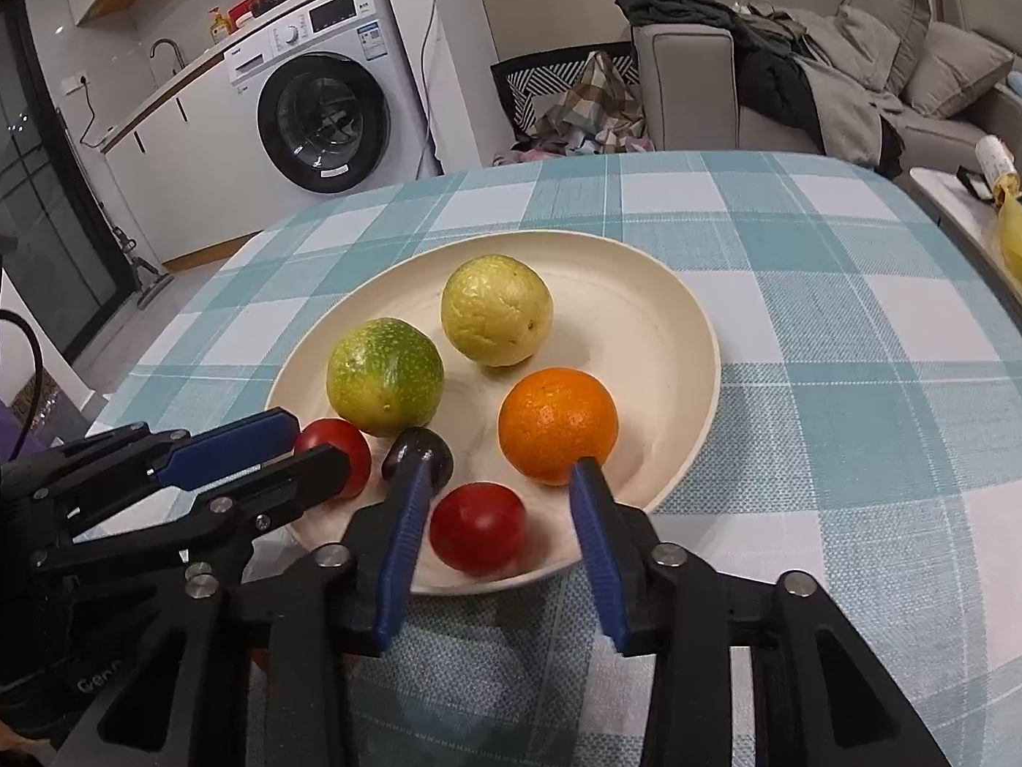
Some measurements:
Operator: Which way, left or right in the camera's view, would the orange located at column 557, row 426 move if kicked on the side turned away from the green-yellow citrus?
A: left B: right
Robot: A
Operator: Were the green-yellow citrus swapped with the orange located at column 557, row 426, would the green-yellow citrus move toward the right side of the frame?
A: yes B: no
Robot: A
